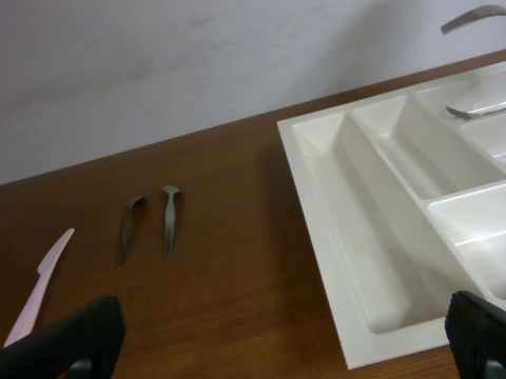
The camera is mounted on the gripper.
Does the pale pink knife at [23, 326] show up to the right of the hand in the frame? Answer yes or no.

no

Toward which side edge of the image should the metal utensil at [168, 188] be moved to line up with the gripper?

right

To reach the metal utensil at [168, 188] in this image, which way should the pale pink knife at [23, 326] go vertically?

up

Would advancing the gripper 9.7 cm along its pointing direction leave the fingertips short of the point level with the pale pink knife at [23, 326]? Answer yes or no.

yes

